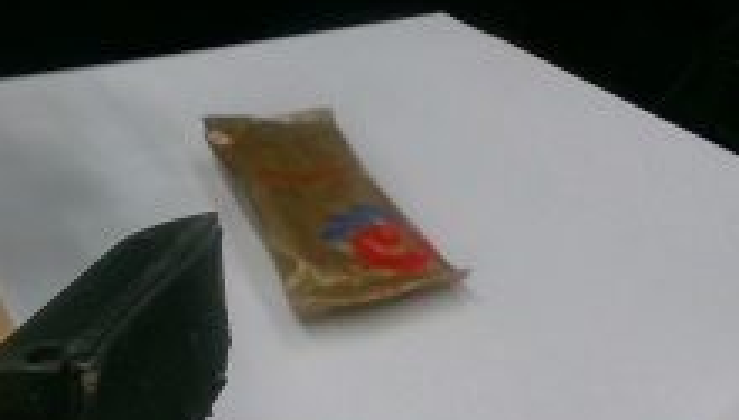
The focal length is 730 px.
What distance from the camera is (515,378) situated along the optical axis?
0.33 metres

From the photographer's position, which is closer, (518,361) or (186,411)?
(186,411)

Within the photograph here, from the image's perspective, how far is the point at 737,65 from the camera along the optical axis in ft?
5.32

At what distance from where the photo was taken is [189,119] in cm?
53.3

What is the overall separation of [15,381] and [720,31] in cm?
161.2

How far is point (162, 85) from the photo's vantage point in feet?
1.89

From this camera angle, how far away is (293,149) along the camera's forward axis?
452 mm

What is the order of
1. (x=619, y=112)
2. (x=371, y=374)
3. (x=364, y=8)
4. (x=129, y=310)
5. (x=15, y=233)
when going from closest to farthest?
(x=129, y=310)
(x=371, y=374)
(x=15, y=233)
(x=619, y=112)
(x=364, y=8)

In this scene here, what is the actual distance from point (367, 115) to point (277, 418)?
0.30 metres

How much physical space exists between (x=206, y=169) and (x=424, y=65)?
255 millimetres

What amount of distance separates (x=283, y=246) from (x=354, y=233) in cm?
3.7

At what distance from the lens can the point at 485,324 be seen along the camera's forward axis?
1.199 ft

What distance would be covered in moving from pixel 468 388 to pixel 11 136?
34.6cm

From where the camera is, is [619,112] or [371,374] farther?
[619,112]

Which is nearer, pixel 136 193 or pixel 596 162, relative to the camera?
pixel 136 193

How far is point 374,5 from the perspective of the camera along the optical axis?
1.60 m

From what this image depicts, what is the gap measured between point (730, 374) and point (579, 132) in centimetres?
25.7

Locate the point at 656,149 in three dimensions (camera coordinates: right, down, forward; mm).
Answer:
(221, -47, 544)

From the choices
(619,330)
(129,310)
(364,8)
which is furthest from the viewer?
(364,8)

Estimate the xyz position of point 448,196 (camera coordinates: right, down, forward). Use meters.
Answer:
(0.051, -0.009, 0.465)

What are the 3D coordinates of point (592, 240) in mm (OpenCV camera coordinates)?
(136, 18, 433)

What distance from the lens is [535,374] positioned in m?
0.34

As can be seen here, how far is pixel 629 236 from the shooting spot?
17.33 inches
